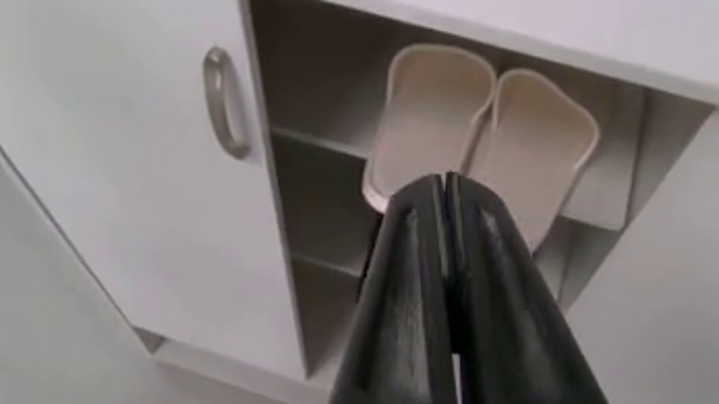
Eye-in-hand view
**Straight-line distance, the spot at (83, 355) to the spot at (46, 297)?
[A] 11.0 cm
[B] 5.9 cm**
A

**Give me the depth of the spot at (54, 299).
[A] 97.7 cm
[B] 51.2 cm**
A

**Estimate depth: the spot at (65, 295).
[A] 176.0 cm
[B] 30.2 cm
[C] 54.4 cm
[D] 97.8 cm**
D

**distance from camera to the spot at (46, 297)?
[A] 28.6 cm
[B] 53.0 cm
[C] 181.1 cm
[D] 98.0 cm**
D

